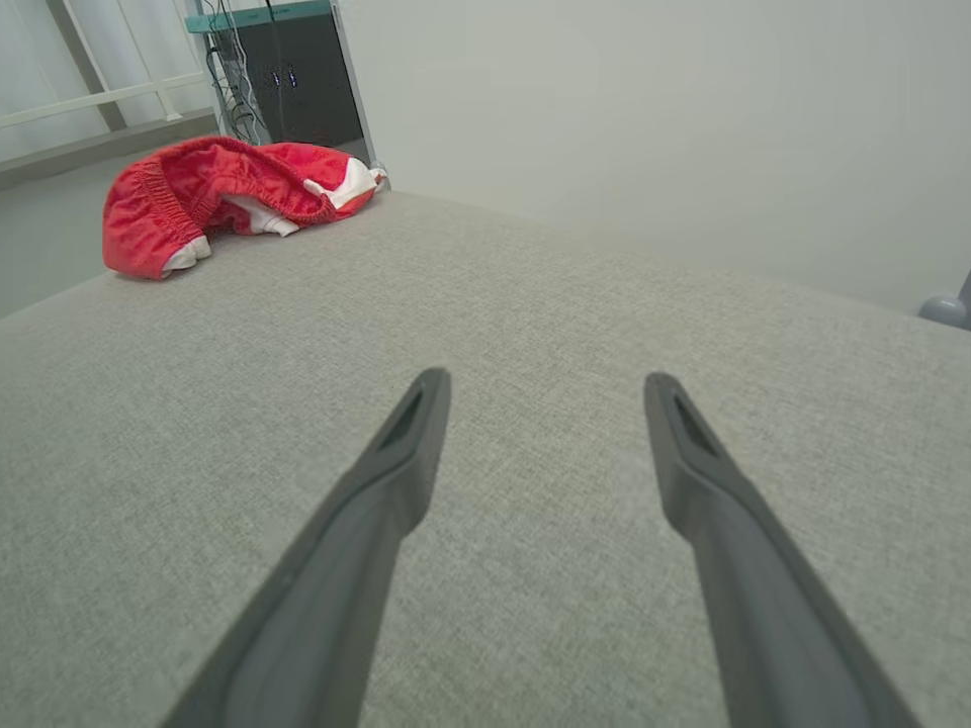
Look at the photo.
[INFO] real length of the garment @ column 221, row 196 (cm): 21.1
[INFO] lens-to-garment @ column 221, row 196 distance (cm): 38.2
